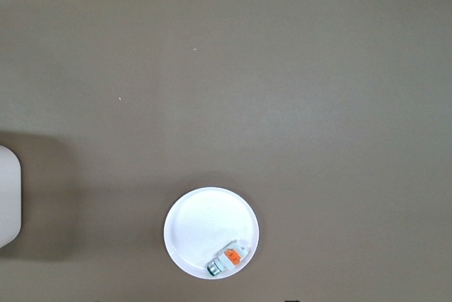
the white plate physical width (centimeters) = 18.4
